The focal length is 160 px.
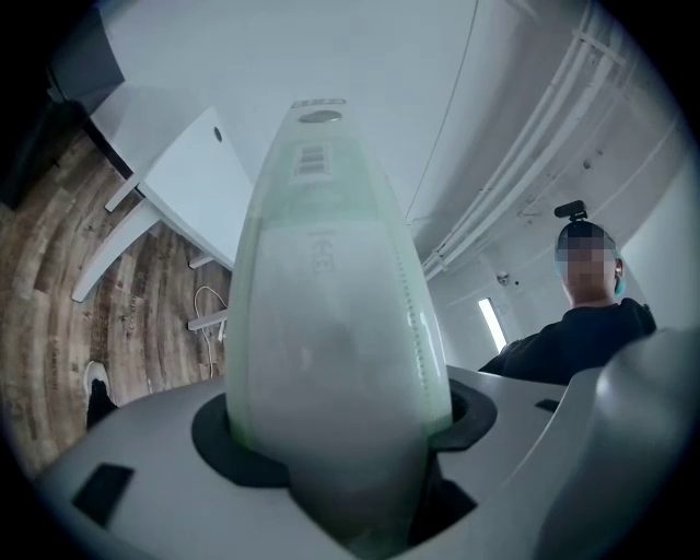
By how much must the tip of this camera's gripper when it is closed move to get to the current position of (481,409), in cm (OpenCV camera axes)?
(5.8, 1.2, -5.4)

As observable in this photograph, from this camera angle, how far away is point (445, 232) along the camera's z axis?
8.443 ft

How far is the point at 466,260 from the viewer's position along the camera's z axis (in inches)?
91.96

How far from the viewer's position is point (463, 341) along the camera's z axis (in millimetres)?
2383

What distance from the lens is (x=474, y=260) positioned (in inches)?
97.00

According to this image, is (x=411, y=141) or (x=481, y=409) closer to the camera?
(x=481, y=409)

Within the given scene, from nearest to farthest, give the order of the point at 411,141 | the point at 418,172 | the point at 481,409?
the point at 481,409, the point at 411,141, the point at 418,172

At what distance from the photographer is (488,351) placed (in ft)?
6.745

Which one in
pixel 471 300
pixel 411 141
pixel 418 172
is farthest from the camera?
pixel 471 300

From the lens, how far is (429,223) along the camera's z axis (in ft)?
7.073

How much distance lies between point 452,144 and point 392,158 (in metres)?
0.578

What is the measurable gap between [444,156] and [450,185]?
452mm

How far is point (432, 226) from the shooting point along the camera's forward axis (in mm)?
2274

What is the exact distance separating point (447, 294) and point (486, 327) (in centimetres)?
86.6

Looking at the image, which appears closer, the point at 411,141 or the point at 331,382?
the point at 331,382

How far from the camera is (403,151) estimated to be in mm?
1043

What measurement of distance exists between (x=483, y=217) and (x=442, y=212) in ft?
2.142

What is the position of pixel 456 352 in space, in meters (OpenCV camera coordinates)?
(1.808, 1.248, 2.388)

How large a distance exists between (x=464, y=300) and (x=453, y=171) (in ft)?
6.914

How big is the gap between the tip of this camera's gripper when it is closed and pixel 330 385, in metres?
0.054

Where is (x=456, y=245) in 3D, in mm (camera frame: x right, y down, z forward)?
(1400, -448, 1931)

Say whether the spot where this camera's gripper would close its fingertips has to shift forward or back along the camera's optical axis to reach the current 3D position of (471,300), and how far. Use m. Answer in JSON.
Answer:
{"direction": "forward", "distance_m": 2.327}

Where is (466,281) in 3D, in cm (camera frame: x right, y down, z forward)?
(203.4, 3.8, 254.2)

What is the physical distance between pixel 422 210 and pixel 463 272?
1567 mm

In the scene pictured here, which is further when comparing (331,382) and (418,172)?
(418,172)

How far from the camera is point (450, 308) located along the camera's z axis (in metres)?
2.655
